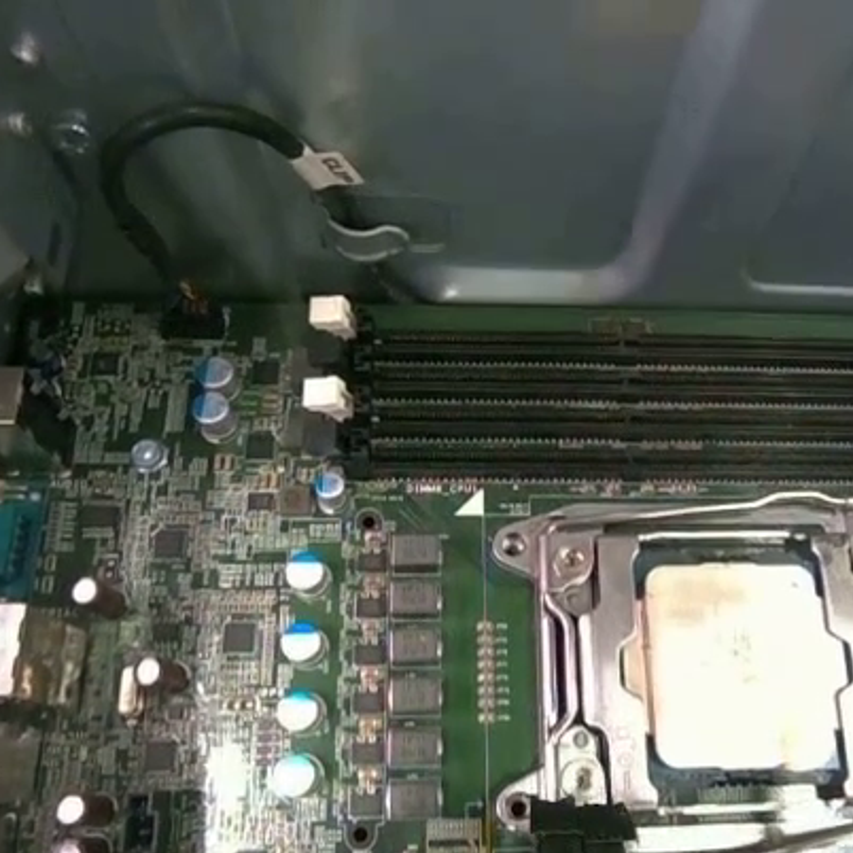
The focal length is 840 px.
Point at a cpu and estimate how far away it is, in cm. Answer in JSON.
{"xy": [739, 654], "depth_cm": 18.2}
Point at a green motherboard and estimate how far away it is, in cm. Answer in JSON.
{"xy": [170, 531], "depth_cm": 18.8}
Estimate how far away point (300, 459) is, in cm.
19.6
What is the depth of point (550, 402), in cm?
20.5
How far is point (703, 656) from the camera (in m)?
0.18
